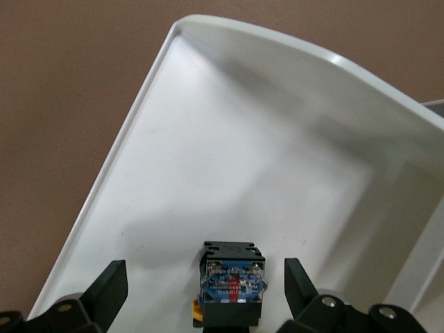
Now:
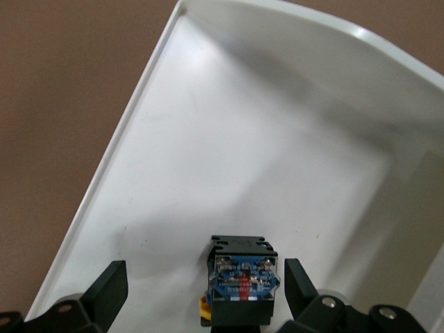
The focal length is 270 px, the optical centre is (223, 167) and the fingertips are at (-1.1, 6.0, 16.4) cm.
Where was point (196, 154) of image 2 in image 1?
[191, 164]
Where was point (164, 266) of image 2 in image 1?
[159, 269]
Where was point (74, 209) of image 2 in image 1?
[74, 215]
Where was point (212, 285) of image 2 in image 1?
[204, 289]
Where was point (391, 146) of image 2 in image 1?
[373, 157]
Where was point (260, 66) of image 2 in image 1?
[251, 83]
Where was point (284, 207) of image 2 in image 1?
[273, 215]
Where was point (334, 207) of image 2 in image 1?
[320, 214]
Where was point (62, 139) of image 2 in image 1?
[62, 148]
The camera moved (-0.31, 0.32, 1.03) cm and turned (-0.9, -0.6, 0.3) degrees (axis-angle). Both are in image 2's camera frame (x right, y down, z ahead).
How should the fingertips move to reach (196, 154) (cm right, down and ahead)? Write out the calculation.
Same point in image 1: (191, 164)
Lens distortion: small
Without the rotation = (191, 164) rotated by (0.9, 0.6, -0.3) degrees = (194, 160)
Parallax in y = 160 - 154 = 6 px, too small to triangulate
Depth ~ 15.3 cm
Right of the camera = (x - centre x) * depth / focal length = (196 - 223) * 15.3 / 270 = -1.5 cm
Down from the camera = (y - centre y) * depth / focal length = (154 - 167) * 15.3 / 270 = -0.7 cm
From the fingertips = (right, down, depth) - fingertips = (-1.5, -0.7, 15.3) - (-1.1, 6.0, 16.4) = (-0.4, -6.7, -1.1) cm
Between the fingers? no
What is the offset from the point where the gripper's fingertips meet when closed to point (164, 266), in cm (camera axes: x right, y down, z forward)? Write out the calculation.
Same point in image 1: (159, 269)
Lens distortion: small
Without the rotation = (159, 269) rotated by (0.9, 0.6, -0.3) degrees = (163, 264)
Parallax in y = 264 - 266 = -2 px, too small to triangulate
Depth ~ 15.8 cm
Right of the camera = (x - centre x) * depth / focal length = (164 - 223) * 15.8 / 270 = -3.5 cm
Down from the camera = (y - centre y) * depth / focal length = (266 - 167) * 15.8 / 270 = 5.8 cm
From the fingertips = (right, down, depth) - fingertips = (-3.5, 5.8, 15.8) - (-1.1, 6.0, 16.4) = (-2.4, -0.2, -0.6) cm
Between the fingers? maybe
